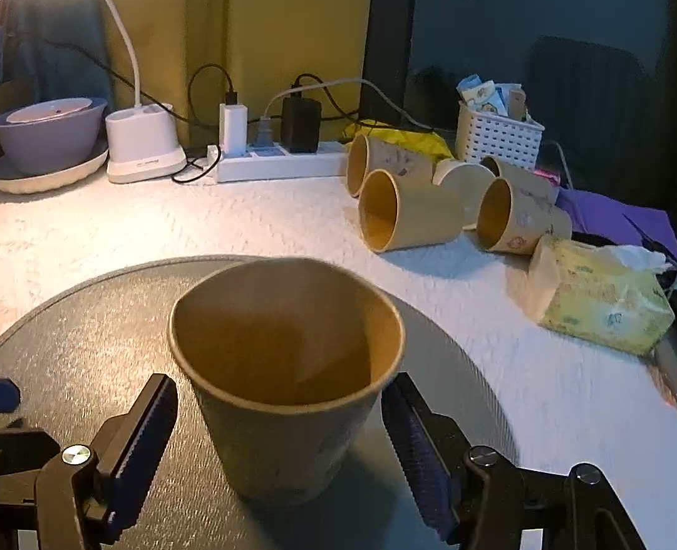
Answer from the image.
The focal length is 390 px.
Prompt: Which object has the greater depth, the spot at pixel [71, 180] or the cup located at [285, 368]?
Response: spot at pixel [71, 180]

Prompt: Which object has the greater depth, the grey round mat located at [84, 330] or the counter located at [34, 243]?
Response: counter

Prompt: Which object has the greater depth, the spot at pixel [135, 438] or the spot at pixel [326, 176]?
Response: spot at pixel [326, 176]

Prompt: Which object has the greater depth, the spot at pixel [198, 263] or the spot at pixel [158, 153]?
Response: spot at pixel [158, 153]

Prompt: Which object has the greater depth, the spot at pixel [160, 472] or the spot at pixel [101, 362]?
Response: spot at pixel [101, 362]

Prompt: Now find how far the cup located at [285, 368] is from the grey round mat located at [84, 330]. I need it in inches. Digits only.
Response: 5.7

